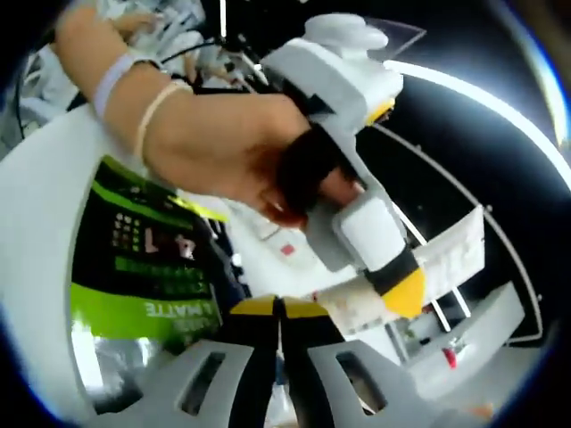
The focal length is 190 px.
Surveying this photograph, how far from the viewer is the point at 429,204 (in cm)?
301.9

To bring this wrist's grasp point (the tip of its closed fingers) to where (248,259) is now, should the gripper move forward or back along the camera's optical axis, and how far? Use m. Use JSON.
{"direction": "forward", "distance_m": 0.042}

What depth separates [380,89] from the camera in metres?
0.065

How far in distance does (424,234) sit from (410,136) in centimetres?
245.0

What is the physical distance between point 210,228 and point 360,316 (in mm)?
123

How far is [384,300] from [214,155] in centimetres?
10.9

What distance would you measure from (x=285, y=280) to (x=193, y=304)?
0.141 m

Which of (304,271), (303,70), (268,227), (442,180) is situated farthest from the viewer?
(442,180)

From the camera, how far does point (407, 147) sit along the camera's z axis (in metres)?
2.724

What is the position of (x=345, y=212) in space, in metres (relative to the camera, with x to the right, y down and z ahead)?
(0.022, 0.000, 0.063)

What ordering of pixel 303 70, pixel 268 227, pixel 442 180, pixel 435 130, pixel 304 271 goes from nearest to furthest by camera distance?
pixel 303 70 < pixel 268 227 < pixel 304 271 < pixel 435 130 < pixel 442 180

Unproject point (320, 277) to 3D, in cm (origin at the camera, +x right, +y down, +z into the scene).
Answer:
(7.0, 12.2, 33.2)

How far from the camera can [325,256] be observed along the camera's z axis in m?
0.087

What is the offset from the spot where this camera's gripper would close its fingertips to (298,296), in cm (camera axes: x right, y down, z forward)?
(0.7, 4.5, 8.0)

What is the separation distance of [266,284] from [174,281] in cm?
10.3

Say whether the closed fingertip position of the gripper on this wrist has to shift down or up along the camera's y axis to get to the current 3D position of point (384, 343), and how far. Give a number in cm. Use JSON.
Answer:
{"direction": "down", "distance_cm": 41.4}

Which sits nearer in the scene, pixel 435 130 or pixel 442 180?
pixel 435 130

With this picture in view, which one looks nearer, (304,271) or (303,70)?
(303,70)

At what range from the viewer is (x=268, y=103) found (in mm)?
69

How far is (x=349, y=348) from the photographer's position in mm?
53

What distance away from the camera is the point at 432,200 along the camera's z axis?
287.2 cm

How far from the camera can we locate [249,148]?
8.2 centimetres

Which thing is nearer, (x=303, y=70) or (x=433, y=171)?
(x=303, y=70)

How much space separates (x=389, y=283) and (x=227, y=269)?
104 mm

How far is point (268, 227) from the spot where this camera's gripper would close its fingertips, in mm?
93

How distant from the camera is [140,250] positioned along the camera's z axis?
72 millimetres

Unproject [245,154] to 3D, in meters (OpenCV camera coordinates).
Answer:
(-0.018, -0.028, 0.086)
